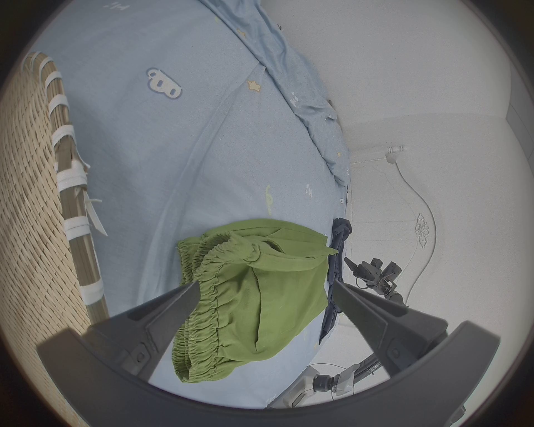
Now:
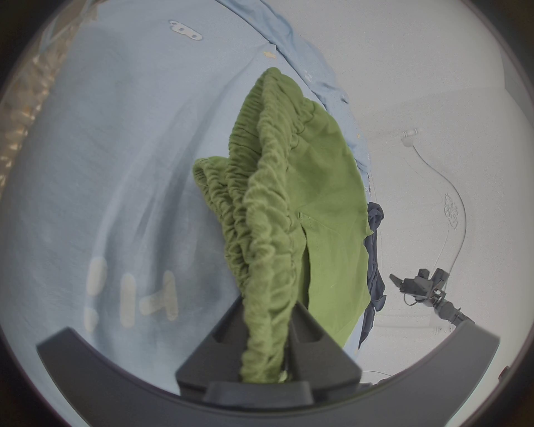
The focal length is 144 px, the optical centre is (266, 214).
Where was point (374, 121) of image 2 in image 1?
[362, 132]
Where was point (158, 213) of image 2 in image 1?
[165, 276]
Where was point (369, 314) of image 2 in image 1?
[330, 315]
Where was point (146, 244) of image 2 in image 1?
[161, 292]
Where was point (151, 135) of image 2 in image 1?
[153, 230]
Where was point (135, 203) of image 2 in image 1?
[153, 274]
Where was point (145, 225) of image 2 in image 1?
[160, 283]
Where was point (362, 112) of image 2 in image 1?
[352, 121]
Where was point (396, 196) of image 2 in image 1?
[370, 209]
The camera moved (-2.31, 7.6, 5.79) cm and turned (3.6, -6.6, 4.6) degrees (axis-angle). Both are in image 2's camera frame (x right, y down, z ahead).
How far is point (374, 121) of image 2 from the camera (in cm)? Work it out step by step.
Same point in image 1: (362, 132)
Lens distortion: too large to triangulate
Depth by eye ≈ 110.8 cm
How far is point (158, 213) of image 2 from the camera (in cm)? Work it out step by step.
Same point in image 1: (165, 276)
Lens distortion: too large to triangulate
Depth by eye ≈ 6.5 cm
